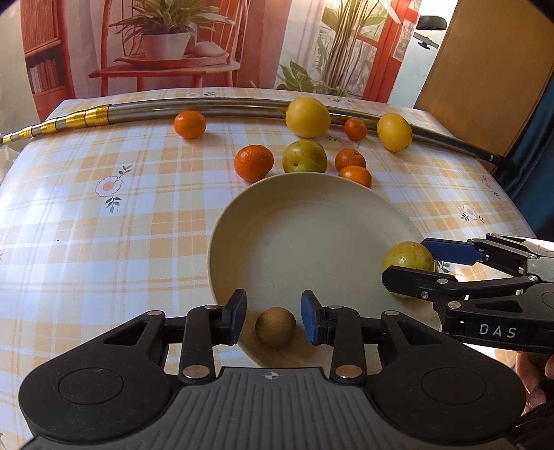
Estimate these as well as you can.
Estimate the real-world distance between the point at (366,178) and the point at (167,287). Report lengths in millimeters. 216 mm
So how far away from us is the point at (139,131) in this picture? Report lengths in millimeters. 293 mm
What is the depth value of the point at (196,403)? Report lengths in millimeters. 48 mm
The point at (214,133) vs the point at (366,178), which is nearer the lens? The point at (366,178)
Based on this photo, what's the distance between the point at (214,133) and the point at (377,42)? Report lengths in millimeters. 642 mm
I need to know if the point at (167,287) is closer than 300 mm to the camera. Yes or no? Yes
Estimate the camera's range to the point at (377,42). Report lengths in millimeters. 569 mm
